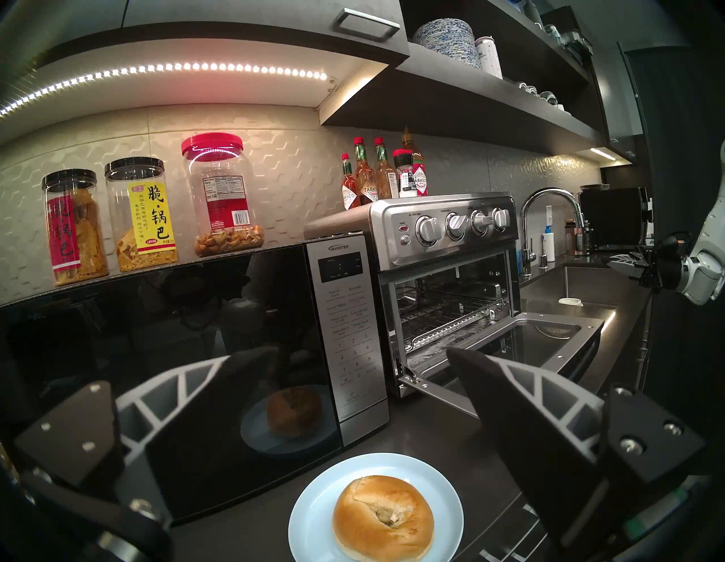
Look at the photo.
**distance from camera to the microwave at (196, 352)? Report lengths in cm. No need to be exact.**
approximately 27 cm

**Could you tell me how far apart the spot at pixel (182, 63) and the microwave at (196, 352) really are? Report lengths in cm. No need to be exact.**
approximately 49 cm

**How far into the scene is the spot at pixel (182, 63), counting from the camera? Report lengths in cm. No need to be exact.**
approximately 39 cm

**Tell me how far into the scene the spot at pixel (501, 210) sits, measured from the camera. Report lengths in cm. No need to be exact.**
approximately 54 cm

